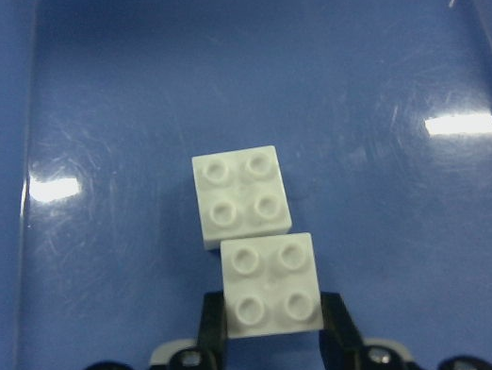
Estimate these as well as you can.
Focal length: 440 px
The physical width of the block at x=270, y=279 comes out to 3.1 cm.
